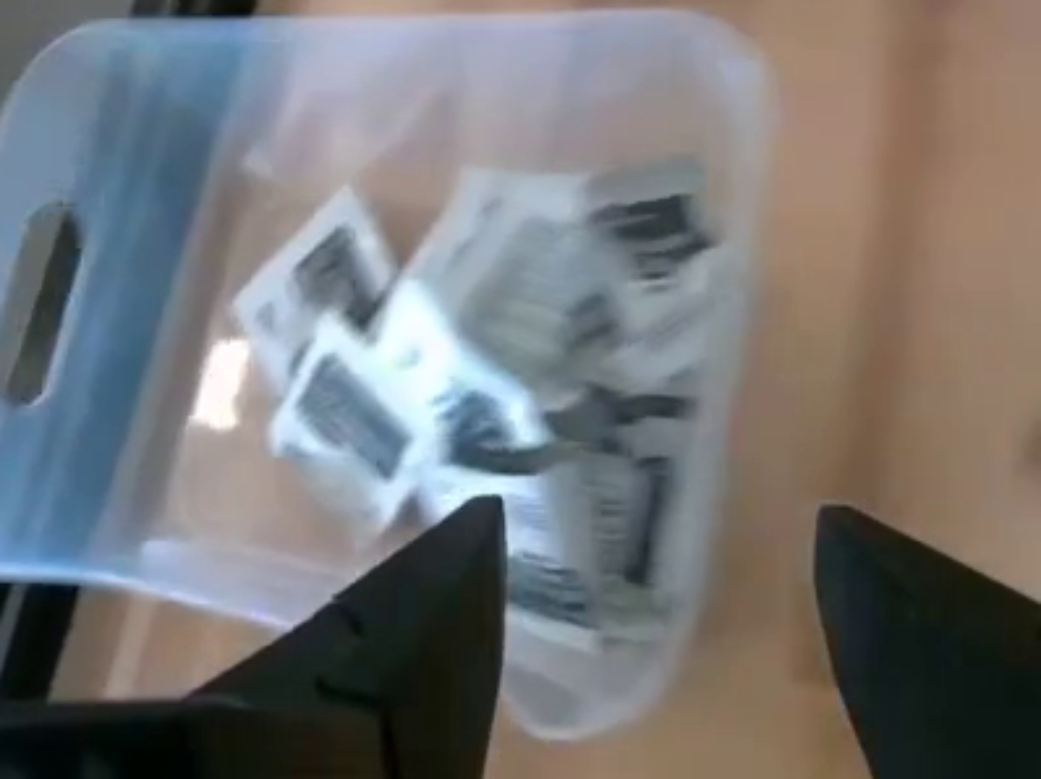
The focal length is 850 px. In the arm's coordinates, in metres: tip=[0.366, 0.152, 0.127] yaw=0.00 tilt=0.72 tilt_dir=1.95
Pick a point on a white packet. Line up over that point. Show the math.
White packet: pixel (328, 275)
Going straight down, the gripper lands at: (776, 602)
Offset right in the image ≈ -0.127 m
Offset up in the image ≈ 0.100 m
Image right, in the arm's axes = (cos(yaw), sin(yaw)) = (cos(0.00), sin(0.00)) = (1.000, 0.000)
Image up, in the arm's axes = (-sin(yaw), cos(yaw)) = (0.000, 1.000)
Move = offset right × image right + offset up × image up = -0.127 × (1.000, 0.000) + 0.100 × (0.000, 1.000) = (-0.127, 0.100) m
New position = tip + move = (0.366, 0.152) + (-0.127, 0.100) = (0.239, 0.252) m
Length of the move = √((-0.127)² + 0.100²) = 0.162 m
Lined up before the move (within 0.02 m)? 0.162 ≥ 0.02, so no
